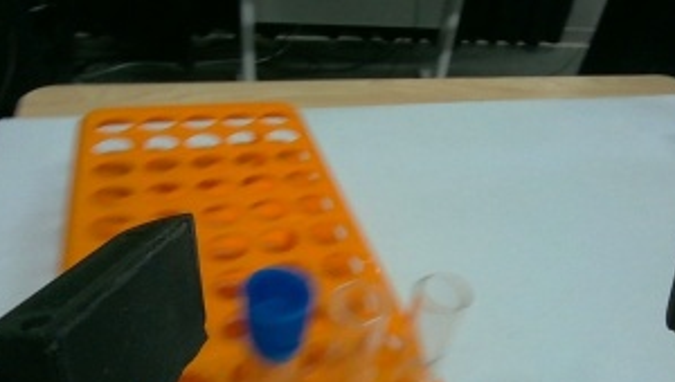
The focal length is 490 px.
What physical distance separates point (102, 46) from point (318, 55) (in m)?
0.814

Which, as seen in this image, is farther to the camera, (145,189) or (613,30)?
(613,30)

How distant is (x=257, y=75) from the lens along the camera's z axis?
1926 mm

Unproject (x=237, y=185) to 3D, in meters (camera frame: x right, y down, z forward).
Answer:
(-0.050, -0.003, 0.256)

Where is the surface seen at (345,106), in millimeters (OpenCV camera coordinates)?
(9, -82, 485)

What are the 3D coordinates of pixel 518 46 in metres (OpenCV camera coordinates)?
(0.968, -0.774, 2.555)

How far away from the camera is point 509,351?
0.241 meters

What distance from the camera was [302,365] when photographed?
173 mm

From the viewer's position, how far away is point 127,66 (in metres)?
1.850

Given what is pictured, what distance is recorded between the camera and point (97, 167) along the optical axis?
10.14 inches

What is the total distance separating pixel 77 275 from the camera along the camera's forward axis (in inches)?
2.75

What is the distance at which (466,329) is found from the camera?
0.821ft

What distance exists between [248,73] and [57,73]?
0.563m

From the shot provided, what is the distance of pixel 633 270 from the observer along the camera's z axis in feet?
0.980

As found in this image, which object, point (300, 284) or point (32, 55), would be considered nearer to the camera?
point (300, 284)

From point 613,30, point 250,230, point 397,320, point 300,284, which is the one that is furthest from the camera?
point 613,30

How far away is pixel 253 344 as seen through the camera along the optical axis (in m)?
0.120

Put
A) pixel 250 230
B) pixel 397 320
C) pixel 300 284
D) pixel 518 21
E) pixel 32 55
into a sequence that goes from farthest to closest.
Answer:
pixel 518 21
pixel 32 55
pixel 250 230
pixel 397 320
pixel 300 284

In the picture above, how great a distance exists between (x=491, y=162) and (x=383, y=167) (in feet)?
0.305

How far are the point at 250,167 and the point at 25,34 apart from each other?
1275mm

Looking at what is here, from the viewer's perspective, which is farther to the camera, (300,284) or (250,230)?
(250,230)

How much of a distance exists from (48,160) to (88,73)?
1642mm

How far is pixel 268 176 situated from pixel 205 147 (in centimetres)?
4.6
